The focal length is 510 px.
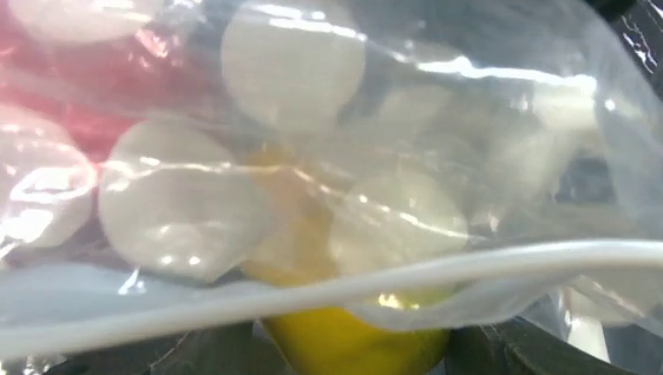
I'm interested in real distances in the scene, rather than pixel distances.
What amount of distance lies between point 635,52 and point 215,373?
388 mm

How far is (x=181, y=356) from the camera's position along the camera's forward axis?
0.082 m

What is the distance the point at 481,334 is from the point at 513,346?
0.012m

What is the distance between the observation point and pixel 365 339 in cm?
11.2

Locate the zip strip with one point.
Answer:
[597,260]

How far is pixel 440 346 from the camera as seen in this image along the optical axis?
0.120 meters

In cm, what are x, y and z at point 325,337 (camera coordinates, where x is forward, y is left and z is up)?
(11.3, 0.1, -3.4)

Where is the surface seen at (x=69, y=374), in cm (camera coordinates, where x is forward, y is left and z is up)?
(7.1, 3.7, -2.6)

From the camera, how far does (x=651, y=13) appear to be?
1.304 ft

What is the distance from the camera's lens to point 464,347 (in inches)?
4.27

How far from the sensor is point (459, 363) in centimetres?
11.2

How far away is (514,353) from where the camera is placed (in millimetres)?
80

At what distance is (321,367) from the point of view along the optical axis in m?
0.118
